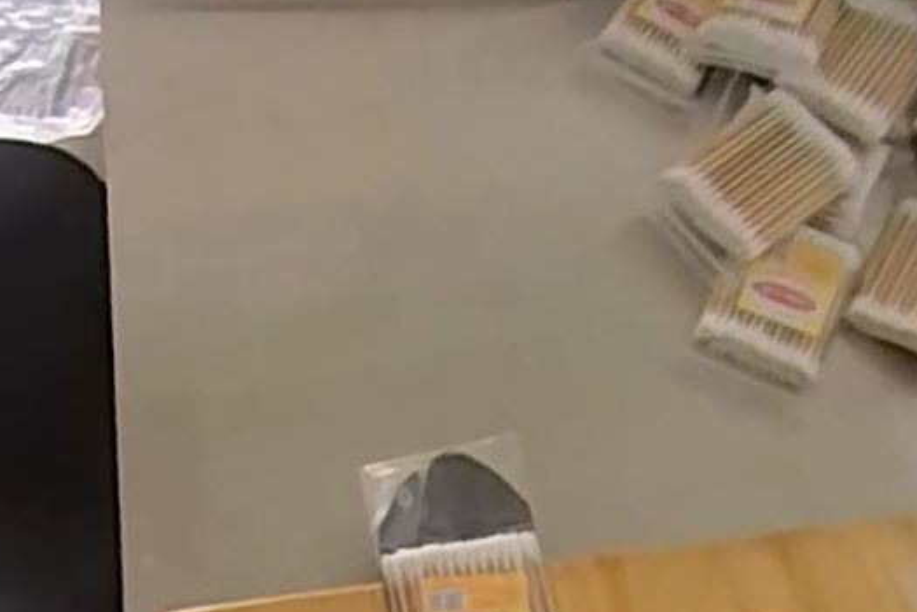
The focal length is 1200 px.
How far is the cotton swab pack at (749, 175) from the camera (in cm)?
56.8
